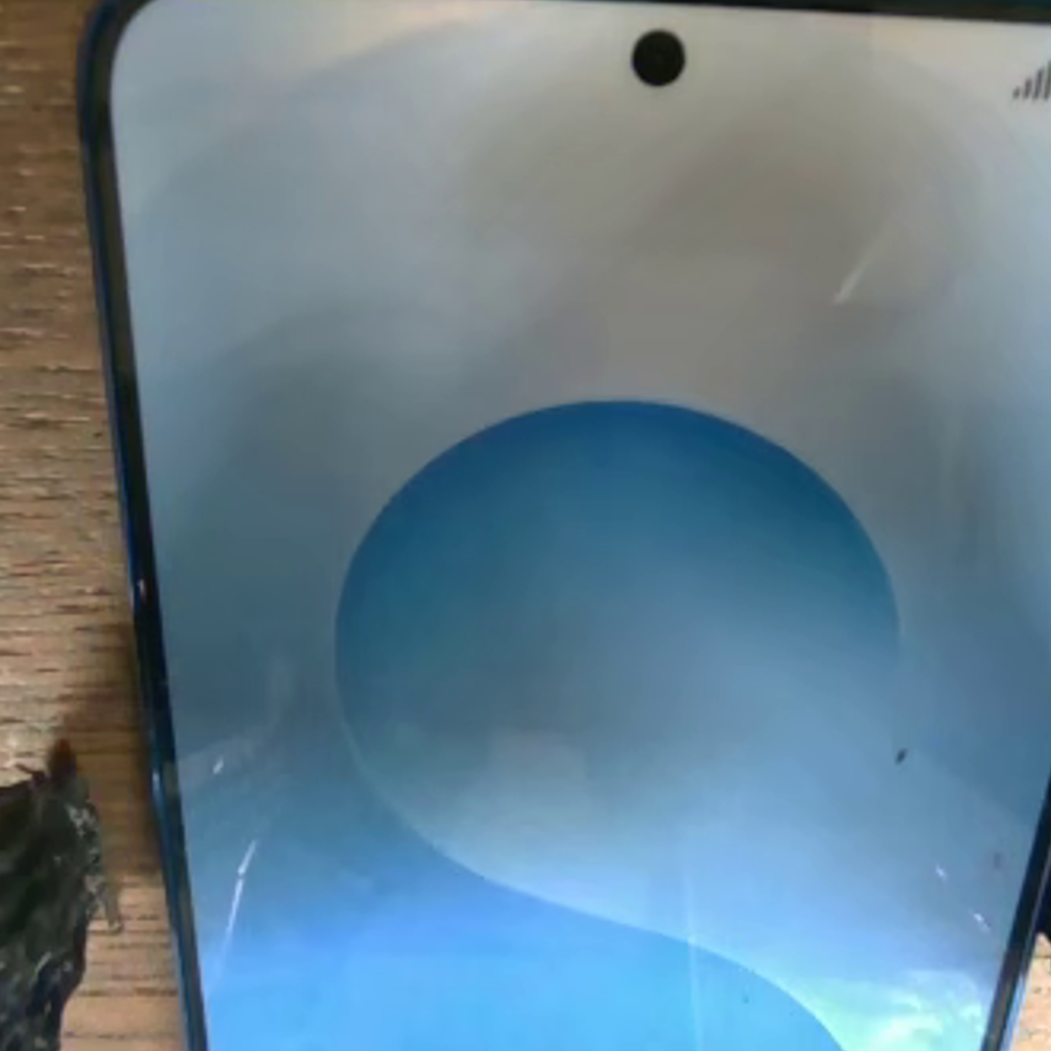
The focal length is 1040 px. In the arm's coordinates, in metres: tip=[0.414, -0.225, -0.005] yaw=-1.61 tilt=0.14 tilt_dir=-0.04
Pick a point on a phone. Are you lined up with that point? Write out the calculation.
Phone: pixel (654, 278)
Spot straight below the gripper: (576, 848)
Error right in the image ≈ 0.005 m
Error up in the image ≈ 0.052 m
Image right, in the arm's axes = (cos(yaw), sin(yaw)) = (cos(-1.61), sin(-1.61)) = (-0.039, -0.999)
Image up, in the arm's axes = (-sin(yaw), cos(yaw)) = (0.999, -0.039)
Move = error right · image right + error up · image up = 0.005 · (-0.039, -0.999) + 0.052 · (0.999, -0.039) = (0.052, -0.007) m
Goal = tip + move = (0.414, -0.225) + (0.052, -0.007) = (0.466, -0.232) m
Distance to move = √(0.052² + (-0.007)²) = 0.052 m
Lined up (within 0.02 m)? 0.052 ≥ 0.02, so no
